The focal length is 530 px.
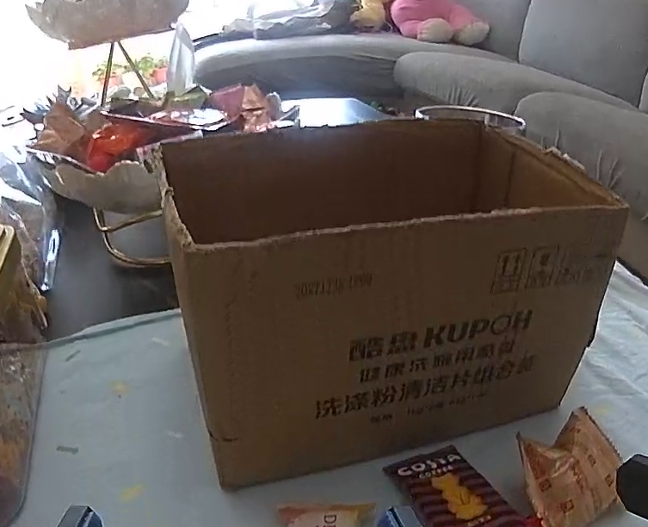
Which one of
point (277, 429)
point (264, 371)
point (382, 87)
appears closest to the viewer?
point (264, 371)

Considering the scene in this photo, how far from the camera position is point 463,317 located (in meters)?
0.247

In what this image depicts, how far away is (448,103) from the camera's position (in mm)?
1606

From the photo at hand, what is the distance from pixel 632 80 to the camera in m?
1.510

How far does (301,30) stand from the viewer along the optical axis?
80.58 inches

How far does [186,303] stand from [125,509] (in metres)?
0.132

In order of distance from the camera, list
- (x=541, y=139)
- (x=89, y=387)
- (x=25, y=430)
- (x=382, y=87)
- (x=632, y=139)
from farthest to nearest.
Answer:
(x=382, y=87), (x=541, y=139), (x=632, y=139), (x=89, y=387), (x=25, y=430)

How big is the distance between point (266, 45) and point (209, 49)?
0.752ft

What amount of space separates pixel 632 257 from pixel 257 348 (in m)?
1.108

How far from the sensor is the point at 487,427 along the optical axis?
12.23 inches

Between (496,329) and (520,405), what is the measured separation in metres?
0.078

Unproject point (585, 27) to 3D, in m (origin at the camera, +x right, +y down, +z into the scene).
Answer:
(0.993, -0.927, 1.679)

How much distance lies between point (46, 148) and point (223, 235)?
0.855 feet

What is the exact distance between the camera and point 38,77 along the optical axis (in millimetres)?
3462

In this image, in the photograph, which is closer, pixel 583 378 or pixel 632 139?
pixel 583 378

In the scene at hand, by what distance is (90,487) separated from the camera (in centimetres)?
26.1

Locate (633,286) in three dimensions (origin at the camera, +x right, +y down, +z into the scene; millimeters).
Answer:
(309, 6, 463)

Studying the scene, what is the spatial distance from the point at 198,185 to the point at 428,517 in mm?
234

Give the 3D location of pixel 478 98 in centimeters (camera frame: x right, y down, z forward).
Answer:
(46.0, -49.9, 147.6)

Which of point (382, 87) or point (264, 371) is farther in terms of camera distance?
point (382, 87)

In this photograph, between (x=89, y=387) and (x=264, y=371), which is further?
(x=89, y=387)

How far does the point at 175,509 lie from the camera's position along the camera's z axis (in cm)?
25.3

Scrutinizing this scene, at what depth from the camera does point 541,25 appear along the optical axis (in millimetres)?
1872
